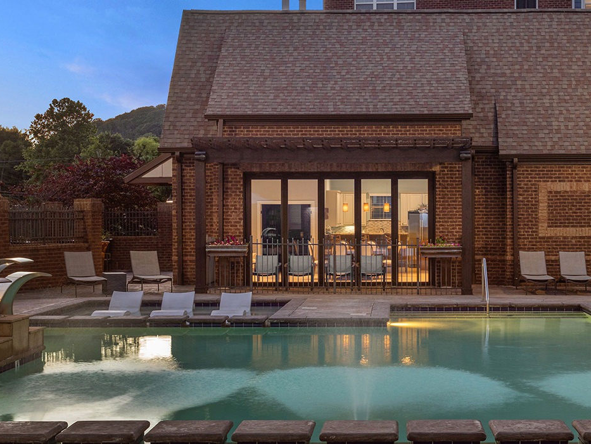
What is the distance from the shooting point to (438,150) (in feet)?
49.9

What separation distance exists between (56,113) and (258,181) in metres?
56.2

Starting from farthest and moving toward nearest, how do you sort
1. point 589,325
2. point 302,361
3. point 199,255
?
point 199,255, point 589,325, point 302,361

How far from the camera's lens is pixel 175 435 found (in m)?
5.67

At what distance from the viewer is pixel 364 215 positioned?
16923 millimetres

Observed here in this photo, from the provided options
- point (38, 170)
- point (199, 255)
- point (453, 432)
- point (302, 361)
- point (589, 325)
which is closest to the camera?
point (453, 432)

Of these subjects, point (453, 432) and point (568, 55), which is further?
point (568, 55)

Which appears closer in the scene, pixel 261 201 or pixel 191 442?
pixel 191 442

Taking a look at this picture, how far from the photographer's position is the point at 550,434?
5215 mm

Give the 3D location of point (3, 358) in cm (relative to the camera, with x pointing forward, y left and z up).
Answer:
(911, 330, -156)

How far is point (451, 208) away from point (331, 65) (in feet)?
14.8

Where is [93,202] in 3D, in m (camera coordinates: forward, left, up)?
(19.52, 4.96, 0.50)

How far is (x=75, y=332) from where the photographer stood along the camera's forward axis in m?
12.2

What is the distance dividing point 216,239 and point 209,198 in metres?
1.04

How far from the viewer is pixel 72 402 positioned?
302 inches

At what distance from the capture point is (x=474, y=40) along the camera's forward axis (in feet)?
61.1

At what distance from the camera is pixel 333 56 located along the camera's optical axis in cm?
1823

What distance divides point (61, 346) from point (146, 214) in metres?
14.5

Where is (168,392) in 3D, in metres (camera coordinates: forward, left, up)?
(8.01, 1.29, -1.76)

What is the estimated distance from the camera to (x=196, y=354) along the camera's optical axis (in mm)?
10174

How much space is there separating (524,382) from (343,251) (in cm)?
896

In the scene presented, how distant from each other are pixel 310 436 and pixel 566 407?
9.25 ft

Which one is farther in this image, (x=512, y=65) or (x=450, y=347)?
(x=512, y=65)
